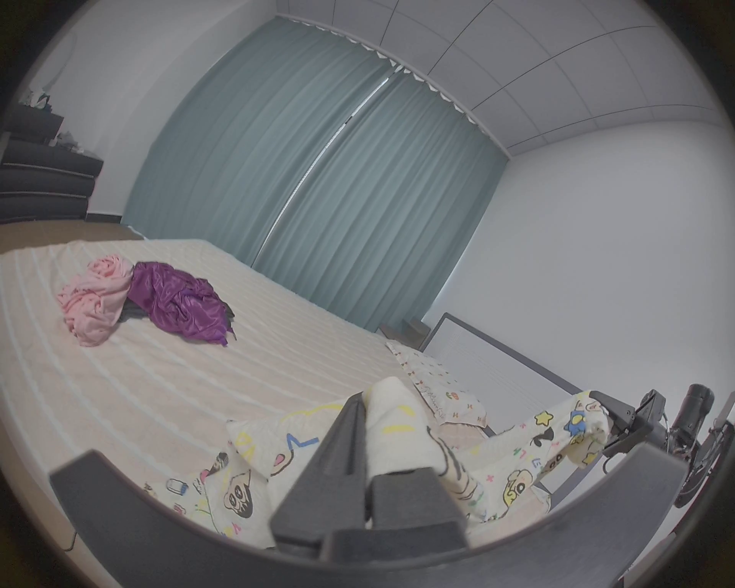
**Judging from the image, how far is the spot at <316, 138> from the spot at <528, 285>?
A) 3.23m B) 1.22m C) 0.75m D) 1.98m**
D

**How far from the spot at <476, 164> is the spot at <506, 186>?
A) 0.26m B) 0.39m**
B

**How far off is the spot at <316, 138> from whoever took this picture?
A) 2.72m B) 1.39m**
B

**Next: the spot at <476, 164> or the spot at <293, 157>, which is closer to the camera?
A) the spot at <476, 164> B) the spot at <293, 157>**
B

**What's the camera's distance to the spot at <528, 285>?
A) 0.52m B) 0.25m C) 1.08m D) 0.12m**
C

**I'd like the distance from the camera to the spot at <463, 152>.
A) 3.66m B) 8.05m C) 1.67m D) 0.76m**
C

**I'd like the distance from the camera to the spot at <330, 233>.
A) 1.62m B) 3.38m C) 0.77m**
A

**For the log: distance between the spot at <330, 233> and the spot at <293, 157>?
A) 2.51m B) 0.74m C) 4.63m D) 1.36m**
B

